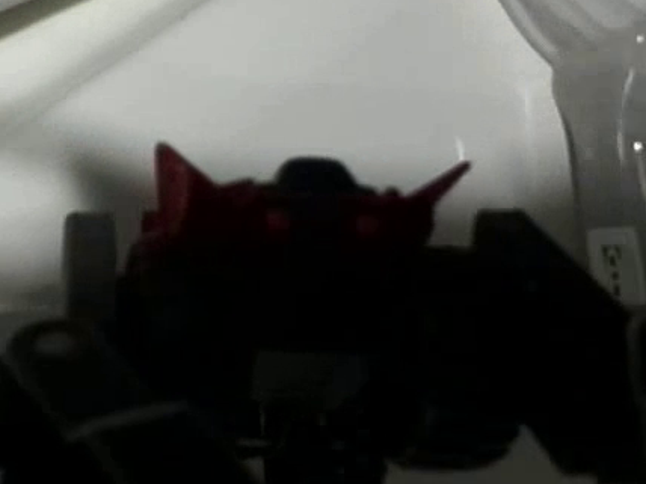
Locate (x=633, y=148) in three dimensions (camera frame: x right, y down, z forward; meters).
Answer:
(0.072, -0.023, 0.284)

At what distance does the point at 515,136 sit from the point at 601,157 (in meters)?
0.021

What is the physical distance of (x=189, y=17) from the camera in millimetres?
247

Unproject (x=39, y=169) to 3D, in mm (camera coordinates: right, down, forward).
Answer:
(-57, -14, 218)

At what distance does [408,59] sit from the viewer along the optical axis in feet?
0.912

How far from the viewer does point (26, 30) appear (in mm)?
228

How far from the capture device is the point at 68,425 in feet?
0.340

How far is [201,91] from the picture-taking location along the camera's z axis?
24.3cm

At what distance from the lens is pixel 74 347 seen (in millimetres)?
120

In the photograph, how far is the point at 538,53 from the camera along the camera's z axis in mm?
302

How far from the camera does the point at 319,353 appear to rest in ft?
0.479

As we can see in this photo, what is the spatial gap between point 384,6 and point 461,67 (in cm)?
2.6

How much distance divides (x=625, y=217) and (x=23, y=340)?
19.6 cm

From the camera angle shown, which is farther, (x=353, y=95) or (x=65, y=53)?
(x=353, y=95)

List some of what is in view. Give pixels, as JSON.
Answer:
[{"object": "toy car", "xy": [296, 225]}]

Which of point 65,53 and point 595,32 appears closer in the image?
point 65,53
